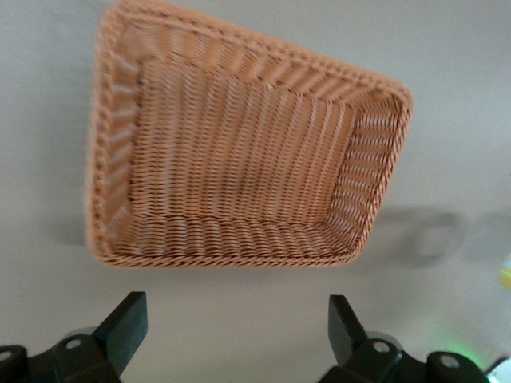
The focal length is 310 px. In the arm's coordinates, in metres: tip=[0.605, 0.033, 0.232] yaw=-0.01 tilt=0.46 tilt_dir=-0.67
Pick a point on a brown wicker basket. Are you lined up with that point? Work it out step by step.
Brown wicker basket: pixel (239, 152)
Spot straight below the gripper: (178, 186)
Error right in the picture ≈ 0.075 m
Error up in the picture ≈ 0.034 m
Picture right, in the arm's axes = (cos(yaw), sin(yaw)) = (cos(-0.01), sin(-0.01)) = (1.000, -0.010)
Picture up, in the arm's axes = (-sin(yaw), cos(yaw)) = (0.010, 1.000)
Move = error right * picture right + error up * picture up = 0.075 * (1.000, -0.010) + 0.034 * (0.010, 1.000) = (0.075, 0.033) m
Target = tip + move = (0.605, 0.033) + (0.075, 0.033) = (0.680, 0.066) m
Distance to move = sqrt(0.075^2 + 0.033^2) = 0.082 m
Lined up (within 0.02 m)? 0.082 >= 0.02, so no
